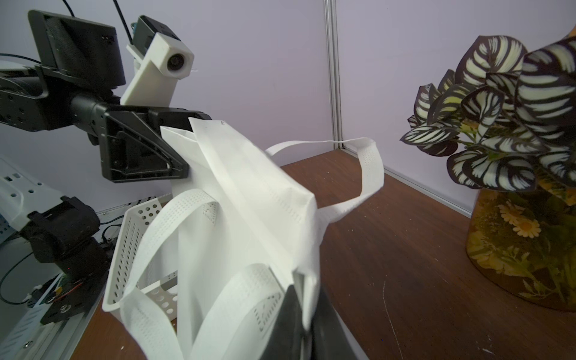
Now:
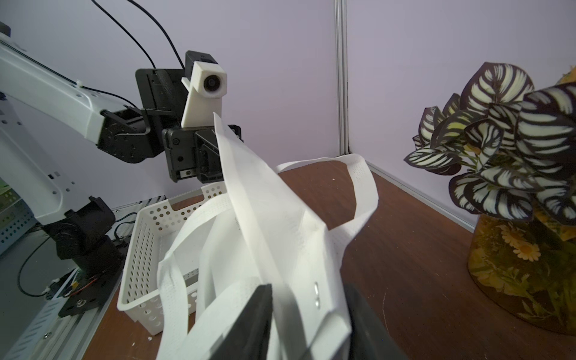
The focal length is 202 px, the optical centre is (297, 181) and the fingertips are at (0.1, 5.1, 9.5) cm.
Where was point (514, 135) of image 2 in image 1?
[514, 104]
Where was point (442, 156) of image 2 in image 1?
[440, 132]
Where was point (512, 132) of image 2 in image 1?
[510, 101]
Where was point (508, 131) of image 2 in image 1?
[507, 101]
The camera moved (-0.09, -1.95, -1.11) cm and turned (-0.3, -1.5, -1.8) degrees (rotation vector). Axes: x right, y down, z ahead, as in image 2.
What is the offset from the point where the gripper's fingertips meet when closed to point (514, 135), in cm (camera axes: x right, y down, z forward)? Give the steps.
In image 1: (514, 104)
Lens distortion: small
Corrected for the turn = (514, 104) rotated by (0.3, 1.5, 1.8) degrees = (529, 108)
Shift in y = 108 − 135 = -27 px
Pixels from centre = 108 − 181 = -73 px
Depth = (focal length × move down − pixels from centre × move ahead) ÷ shift = (202 × (-1.95) − (-73) × (-1.11)) ÷ (-27) = (-393.9 − 81.03) ÷ (-27) = -474.93 ÷ (-27) = 17.6 cm
Right of the camera ≈ 18.9 cm
Down from the camera ≈ -3.8 cm
Offset = (right, down, depth) − fingertips = (18.9, -3.8, 17.6) − (0.1, 5.1, 9.5) = (18.8, -8.9, 8.1) cm
Between the fingers? no
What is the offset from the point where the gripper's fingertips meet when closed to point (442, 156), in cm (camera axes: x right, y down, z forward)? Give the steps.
In image 1: (440, 132)
Lens distortion: small, but non-square pixels can throw off triangulation
Depth ≈ 22.1 cm
Right of the camera = (x − centre x) × depth ÷ focal length = (442 − 297) × 22.1 ÷ 202 = 15.9 cm
Down from the camera = (y − centre y) × depth ÷ focal length = (156 − 181) × 22.1 ÷ 202 = -2.7 cm
Offset = (right, down, depth) − fingertips = (15.9, -2.7, 22.1) − (0.1, 5.1, 9.5) = (15.8, -7.8, 12.6) cm
Between the fingers? no
